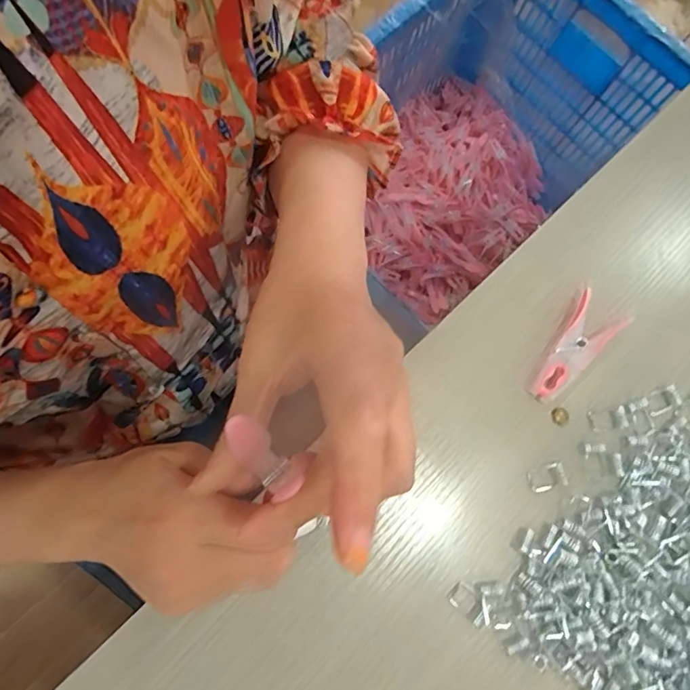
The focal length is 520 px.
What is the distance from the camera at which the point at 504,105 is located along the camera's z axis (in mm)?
1129

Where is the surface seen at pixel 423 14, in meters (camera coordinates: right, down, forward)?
(0.124, -0.522, 0.814)

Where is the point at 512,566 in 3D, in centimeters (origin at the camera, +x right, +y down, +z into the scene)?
(9.8, 13.0, 30.3)

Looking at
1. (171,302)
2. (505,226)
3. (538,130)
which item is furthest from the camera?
(538,130)

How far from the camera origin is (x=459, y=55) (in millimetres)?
1038

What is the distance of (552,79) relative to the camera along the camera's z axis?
1012mm

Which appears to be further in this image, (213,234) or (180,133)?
(213,234)

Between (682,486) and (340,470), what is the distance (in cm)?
27.3

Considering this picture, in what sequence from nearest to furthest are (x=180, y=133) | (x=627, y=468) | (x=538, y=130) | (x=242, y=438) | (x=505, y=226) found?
(x=242, y=438)
(x=180, y=133)
(x=627, y=468)
(x=505, y=226)
(x=538, y=130)

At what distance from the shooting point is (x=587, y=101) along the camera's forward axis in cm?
99.0

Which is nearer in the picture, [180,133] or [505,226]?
[180,133]

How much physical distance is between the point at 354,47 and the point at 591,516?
0.333 meters

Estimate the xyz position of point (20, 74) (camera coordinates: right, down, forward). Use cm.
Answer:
(-10.9, -9.1, 17.4)

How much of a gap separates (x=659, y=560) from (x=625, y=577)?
23 millimetres

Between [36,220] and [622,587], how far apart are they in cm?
35.6

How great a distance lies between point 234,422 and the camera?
0.608 feet

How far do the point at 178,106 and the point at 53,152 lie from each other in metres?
0.069

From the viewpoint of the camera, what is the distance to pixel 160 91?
22.6 centimetres

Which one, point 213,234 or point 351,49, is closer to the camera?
point 213,234

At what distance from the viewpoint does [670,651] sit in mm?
293

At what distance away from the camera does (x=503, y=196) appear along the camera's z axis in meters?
1.027

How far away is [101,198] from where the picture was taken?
21.9cm
